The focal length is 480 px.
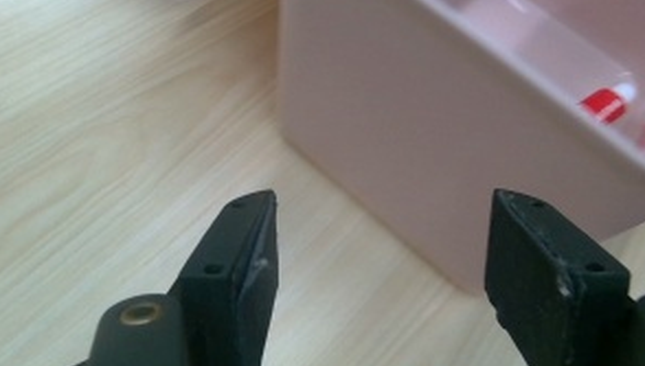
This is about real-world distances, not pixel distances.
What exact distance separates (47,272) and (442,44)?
18.2cm

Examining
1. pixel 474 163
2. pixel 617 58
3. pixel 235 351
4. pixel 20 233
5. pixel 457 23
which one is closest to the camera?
pixel 235 351

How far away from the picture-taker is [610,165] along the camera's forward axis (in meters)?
0.115

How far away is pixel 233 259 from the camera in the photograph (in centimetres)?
7.8

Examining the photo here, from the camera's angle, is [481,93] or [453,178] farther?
[453,178]

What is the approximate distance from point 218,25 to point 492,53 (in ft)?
0.637

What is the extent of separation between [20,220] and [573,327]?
0.221 m

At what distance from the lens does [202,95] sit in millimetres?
254

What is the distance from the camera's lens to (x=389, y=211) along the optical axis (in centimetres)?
22.1

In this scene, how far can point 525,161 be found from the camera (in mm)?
140

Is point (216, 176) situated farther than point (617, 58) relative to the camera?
No

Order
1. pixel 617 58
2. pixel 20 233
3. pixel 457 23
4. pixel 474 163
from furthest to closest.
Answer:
pixel 617 58 > pixel 20 233 > pixel 474 163 > pixel 457 23

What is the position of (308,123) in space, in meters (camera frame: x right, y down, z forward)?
(-0.006, -0.026, 0.215)

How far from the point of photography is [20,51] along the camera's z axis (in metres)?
0.249

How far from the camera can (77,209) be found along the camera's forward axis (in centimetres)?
21.7

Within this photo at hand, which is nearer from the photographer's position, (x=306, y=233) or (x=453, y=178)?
(x=453, y=178)

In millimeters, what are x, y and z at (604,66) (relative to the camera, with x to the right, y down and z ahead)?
(188, -77, 312)

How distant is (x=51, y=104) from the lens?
0.239 m

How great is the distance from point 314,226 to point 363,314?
0.155 ft

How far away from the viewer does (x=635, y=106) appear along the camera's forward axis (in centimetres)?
29.5

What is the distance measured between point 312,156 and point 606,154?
0.468 ft

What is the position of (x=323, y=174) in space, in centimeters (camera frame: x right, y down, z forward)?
(0.1, -0.4, 24.3)

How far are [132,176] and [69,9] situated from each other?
110 mm
